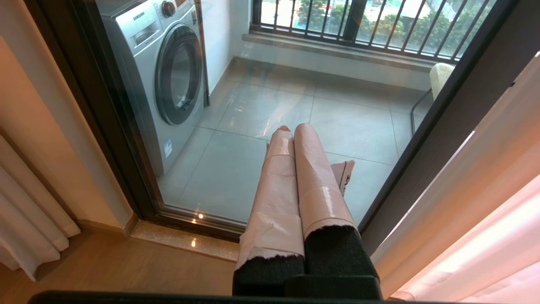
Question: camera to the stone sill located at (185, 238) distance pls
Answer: The stone sill located at (185, 238) lies at roughly 126.2 centimeters from the camera.

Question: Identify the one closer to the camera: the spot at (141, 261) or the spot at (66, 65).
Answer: From the camera's viewpoint, the closer of the spot at (141, 261) and the spot at (66, 65) is the spot at (66, 65).

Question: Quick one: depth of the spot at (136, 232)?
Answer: The camera sees the spot at (136, 232) at a depth of 126.0 centimeters.

